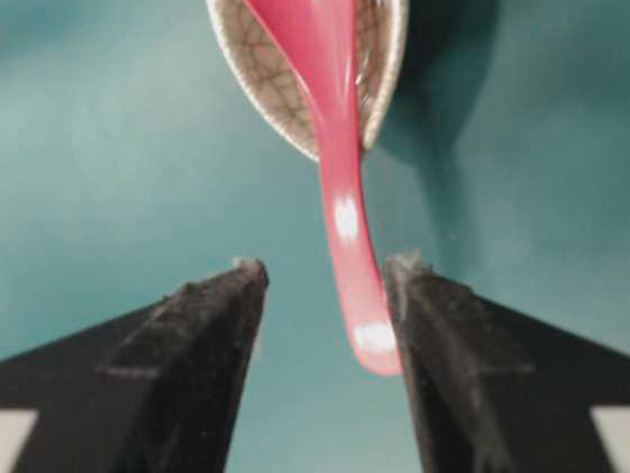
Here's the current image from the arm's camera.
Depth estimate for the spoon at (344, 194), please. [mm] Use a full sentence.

The range from the camera to the spoon at (344, 194) is 201 millimeters.

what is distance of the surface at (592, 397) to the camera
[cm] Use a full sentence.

The distance between the lens and the surface at (592, 397) is 8 centimeters.

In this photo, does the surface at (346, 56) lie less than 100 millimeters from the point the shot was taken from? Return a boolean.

False

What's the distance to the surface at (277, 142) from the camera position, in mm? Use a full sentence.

The surface at (277, 142) appears at a camera distance of 243 millimeters.

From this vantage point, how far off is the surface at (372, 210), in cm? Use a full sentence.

From the lens, the surface at (372, 210) is about 23 centimeters away.

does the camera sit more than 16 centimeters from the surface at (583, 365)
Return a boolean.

False

